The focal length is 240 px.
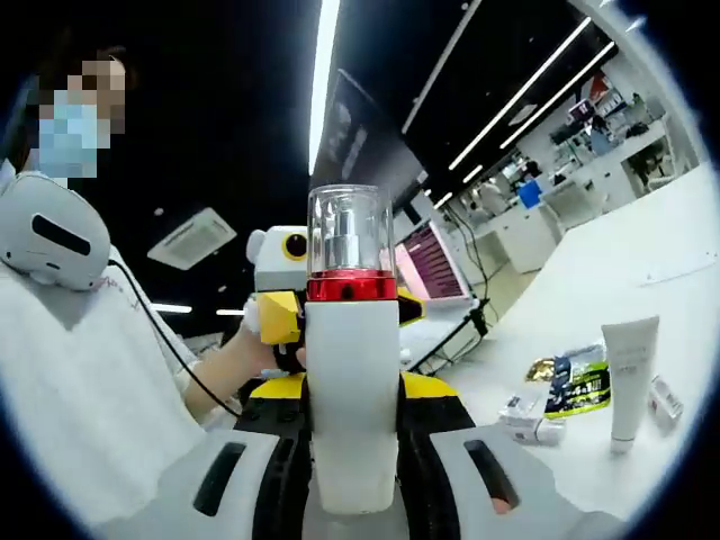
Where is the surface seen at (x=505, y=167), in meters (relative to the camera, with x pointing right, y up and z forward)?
(3.683, 2.560, 4.608)

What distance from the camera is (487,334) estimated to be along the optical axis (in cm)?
61.3

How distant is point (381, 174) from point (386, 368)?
51.0 centimetres

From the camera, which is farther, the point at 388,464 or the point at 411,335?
the point at 411,335

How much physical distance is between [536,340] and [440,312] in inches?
11.45

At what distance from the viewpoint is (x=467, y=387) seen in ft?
1.485

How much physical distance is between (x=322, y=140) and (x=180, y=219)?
232.6 centimetres

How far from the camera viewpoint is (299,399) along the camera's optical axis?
3.14 inches

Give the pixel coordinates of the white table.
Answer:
(664, 253)

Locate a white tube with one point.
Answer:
[626,377]

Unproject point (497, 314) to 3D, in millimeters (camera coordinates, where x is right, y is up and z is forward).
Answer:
(1494, -453, 2163)

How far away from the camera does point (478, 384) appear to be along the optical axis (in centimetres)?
43.5

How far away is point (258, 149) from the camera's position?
197.8 cm

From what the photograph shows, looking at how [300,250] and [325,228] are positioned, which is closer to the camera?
[325,228]

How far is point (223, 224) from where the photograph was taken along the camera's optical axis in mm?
2490

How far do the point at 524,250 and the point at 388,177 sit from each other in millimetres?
2682

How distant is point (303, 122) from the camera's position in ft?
6.404

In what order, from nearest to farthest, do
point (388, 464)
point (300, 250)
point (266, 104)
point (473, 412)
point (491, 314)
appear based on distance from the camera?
point (388, 464)
point (300, 250)
point (473, 412)
point (266, 104)
point (491, 314)

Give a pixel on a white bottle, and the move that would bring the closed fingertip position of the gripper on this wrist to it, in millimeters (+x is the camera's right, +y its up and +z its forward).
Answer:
(352, 405), offset (-12, 3, -44)

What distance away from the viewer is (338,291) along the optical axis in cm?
9.1
